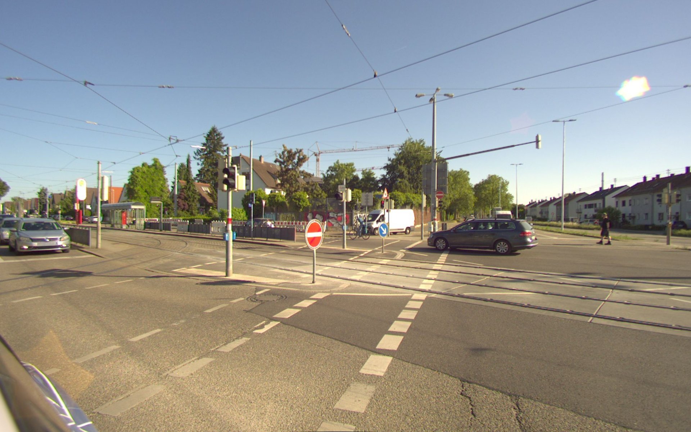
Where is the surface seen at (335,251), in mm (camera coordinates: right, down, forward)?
(-212, 1685, 17072)

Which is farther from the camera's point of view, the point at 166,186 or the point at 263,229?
the point at 166,186

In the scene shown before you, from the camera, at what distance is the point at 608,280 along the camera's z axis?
8.74 m

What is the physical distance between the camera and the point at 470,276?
9352 mm

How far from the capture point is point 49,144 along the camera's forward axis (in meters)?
20.0

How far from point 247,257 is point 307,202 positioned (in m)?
25.1

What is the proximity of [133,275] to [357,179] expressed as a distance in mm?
54379

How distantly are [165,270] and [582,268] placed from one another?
40.5ft

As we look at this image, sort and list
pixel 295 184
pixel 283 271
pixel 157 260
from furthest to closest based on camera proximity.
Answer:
pixel 295 184 > pixel 157 260 > pixel 283 271

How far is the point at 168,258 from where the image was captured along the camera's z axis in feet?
45.3

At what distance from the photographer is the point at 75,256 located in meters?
14.4

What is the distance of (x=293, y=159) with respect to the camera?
44316 mm

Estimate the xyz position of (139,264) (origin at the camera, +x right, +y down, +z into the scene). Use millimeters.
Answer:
(-6775, 1628, 12145)

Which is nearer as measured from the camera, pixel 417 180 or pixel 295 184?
pixel 295 184

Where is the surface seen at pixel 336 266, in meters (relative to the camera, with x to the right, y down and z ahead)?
(-0.12, 1.61, 11.47)

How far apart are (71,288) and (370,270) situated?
287 inches

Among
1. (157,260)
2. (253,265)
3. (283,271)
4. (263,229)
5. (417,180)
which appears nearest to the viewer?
(283,271)

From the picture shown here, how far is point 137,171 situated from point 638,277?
77585 millimetres

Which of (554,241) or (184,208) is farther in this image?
(184,208)

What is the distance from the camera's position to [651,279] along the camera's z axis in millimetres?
8818

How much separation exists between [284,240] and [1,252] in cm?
1333

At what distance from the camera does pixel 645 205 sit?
68.6 metres

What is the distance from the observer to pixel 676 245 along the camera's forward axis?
730 inches
